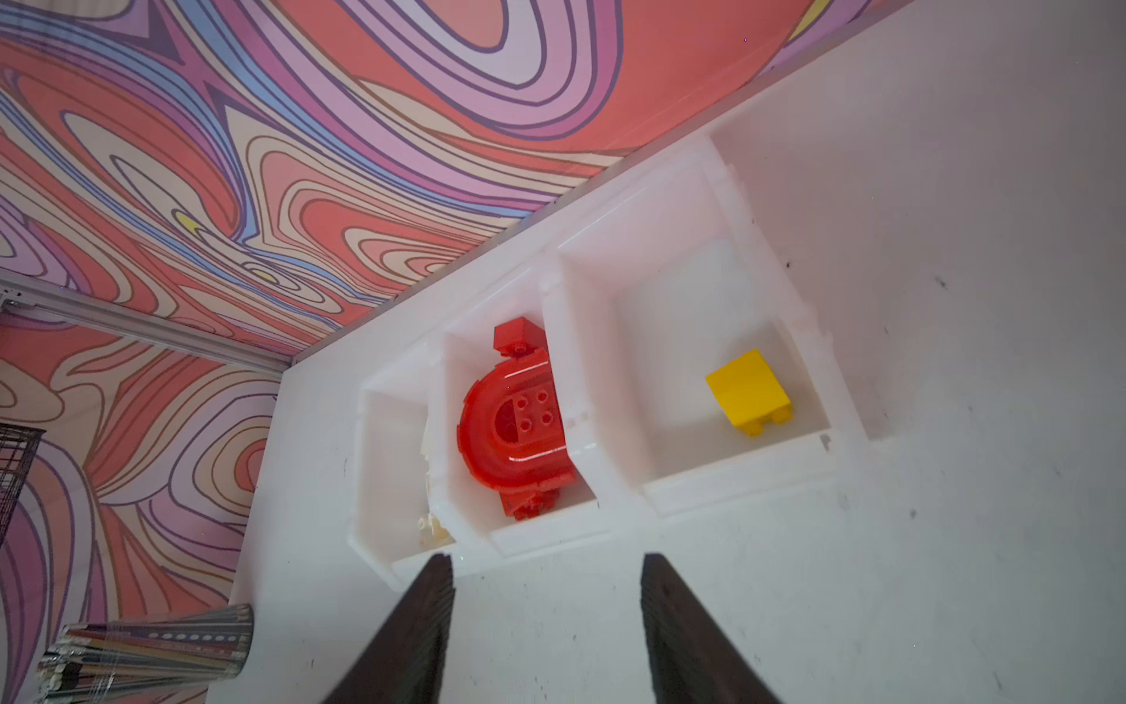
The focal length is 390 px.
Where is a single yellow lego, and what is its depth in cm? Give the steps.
Pixel: (750, 391)
Opposite edges: (730, 362), (767, 423)
Apparent size = sqrt((767 - 730)^2 + (423 - 362)^2) = 71 px
Actual size ≈ 3.9 cm
Depth = focal length * actual size / apparent size = 390 * 3.9 / 71 = 21.4 cm
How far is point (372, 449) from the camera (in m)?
0.375
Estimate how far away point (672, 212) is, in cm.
26.1
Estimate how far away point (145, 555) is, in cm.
61.7
